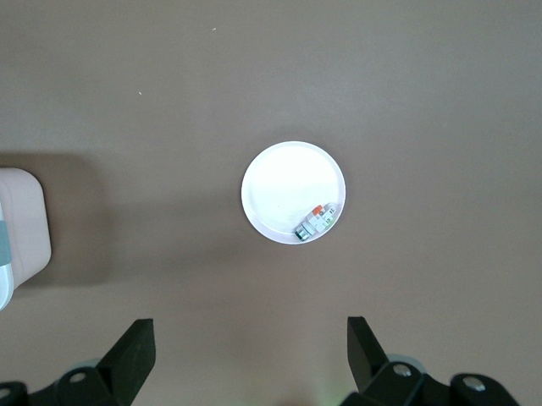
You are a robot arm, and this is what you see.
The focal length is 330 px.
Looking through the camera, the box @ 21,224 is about 52.1 cm away.
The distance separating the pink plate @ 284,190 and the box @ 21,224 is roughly 43.5 cm.
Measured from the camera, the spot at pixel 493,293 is 63.6 cm away.
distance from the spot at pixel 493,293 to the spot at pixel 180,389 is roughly 65.9 cm
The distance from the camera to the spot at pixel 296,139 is 58.3 cm.
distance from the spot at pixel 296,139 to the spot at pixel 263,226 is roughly 16.7 cm
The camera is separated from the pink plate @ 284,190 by 59.8 cm.
